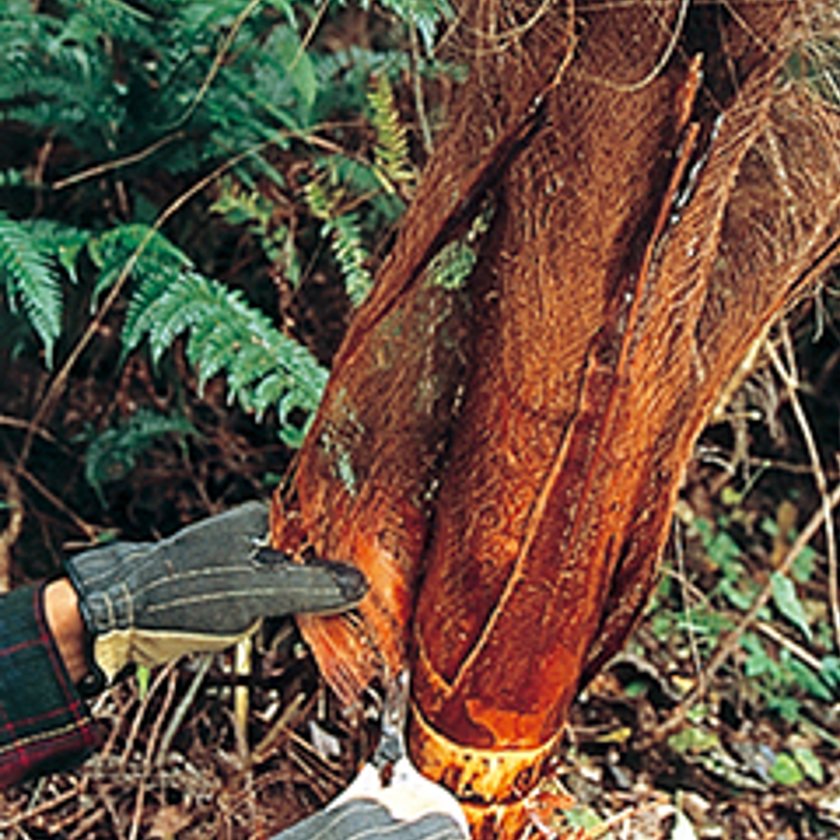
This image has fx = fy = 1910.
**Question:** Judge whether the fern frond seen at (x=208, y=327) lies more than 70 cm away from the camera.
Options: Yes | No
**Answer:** Yes

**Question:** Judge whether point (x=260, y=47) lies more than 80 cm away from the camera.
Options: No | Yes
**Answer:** Yes

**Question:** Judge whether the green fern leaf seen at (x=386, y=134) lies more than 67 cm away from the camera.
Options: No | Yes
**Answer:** Yes

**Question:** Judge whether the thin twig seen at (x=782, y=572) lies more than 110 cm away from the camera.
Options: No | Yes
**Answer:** Yes

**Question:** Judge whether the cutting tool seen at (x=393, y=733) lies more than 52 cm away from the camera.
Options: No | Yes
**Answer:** Yes

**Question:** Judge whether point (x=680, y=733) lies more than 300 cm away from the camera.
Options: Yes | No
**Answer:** No

